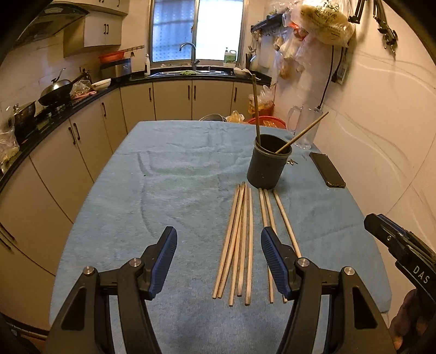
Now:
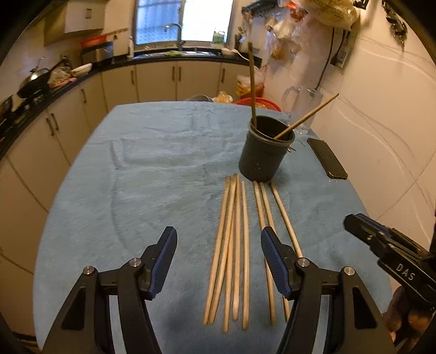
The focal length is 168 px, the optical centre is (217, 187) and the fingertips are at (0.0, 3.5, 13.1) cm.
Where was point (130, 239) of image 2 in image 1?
[156, 229]
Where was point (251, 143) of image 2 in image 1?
[256, 157]
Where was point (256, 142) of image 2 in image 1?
[260, 156]
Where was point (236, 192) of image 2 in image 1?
[244, 196]
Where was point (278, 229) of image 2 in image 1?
[279, 229]
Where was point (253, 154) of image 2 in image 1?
[257, 166]
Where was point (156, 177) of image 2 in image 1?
[178, 183]
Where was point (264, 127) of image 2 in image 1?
[267, 143]
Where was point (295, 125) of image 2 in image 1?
[293, 141]
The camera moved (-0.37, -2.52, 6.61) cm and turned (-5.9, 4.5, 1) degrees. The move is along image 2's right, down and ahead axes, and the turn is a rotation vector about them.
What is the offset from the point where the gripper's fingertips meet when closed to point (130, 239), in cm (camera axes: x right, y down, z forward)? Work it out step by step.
Same point in image 1: (156, 229)
Lens distortion: too large to triangulate
Estimated depth ≈ 20.3 cm
Right of the camera ≈ -12.3 cm
Down from the camera ≈ 7.3 cm
Offset = (right, down, depth) - fingertips = (-12.3, 7.3, 20.3) - (0.0, 3.5, 13.1) = (-12.3, 3.8, 7.2) cm
Between the fingers? no
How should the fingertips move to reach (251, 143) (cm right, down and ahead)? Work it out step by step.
Same point in image 1: (256, 157)
Lens distortion: small
Corrected for the turn = (256, 157) rotated by (5.9, -4.5, -1) degrees = (242, 139)
Disparity in x = 242 - 251 = -9 px, too small to triangulate
Estimated depth ≈ 26.0 cm
Right of the camera ≈ 5.4 cm
Down from the camera ≈ -7.1 cm
Offset = (right, down, depth) - fingertips = (5.4, -7.1, 26.0) - (0.0, 3.5, 13.1) = (5.4, -10.6, 12.9) cm
Between the fingers? no
